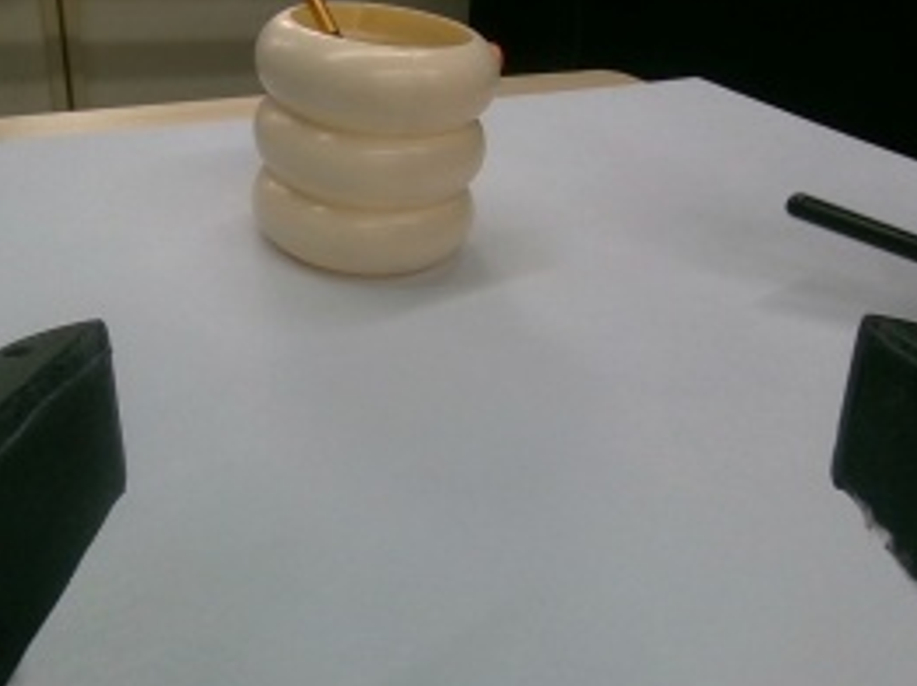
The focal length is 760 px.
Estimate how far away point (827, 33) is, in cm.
104.0
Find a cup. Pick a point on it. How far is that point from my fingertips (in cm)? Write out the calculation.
Where the fingertips would meet: at (467, 347), depth ≈ 11.4 cm
Cup: at (369, 134), depth ≈ 29.6 cm
Ahead = object depth - fingertip depth = 29.6 - 11.4 = 18.2 cm
Right of the fingertips ≈ -2.3 cm
Down from the fingertips ≈ -7.1 cm
Distance = √(ahead² + right² + down²) = √(18.2² + (-2.3)² + (-7.1)²) = 19.7 cm
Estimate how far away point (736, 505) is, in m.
0.24
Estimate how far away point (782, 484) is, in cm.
25.2
